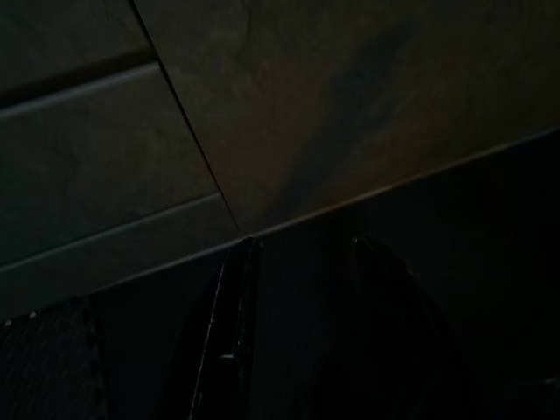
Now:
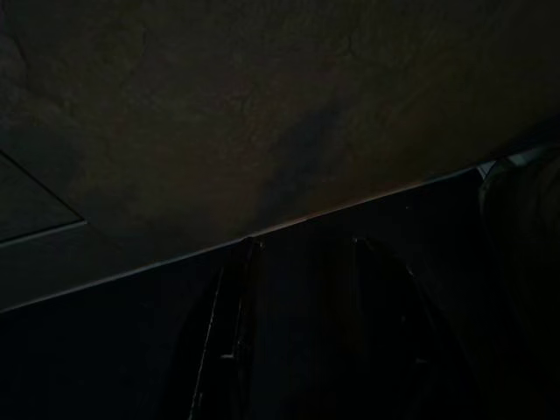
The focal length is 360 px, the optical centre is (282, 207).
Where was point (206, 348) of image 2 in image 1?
on the gripper
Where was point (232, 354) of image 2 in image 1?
on the gripper
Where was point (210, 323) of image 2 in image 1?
on the gripper
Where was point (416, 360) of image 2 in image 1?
on the gripper
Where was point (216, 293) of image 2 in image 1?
on the gripper
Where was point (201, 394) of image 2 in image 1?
on the gripper
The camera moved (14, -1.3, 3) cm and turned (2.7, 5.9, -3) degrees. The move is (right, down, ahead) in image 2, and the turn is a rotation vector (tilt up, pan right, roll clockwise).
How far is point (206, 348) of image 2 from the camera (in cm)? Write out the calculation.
In image 1: it moves with the camera, so can't triangulate
Depth ≈ 7.1 cm
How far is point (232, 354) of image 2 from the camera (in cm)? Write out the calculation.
In image 1: it moves with the camera, so can't triangulate
Depth ≈ 7.1 cm
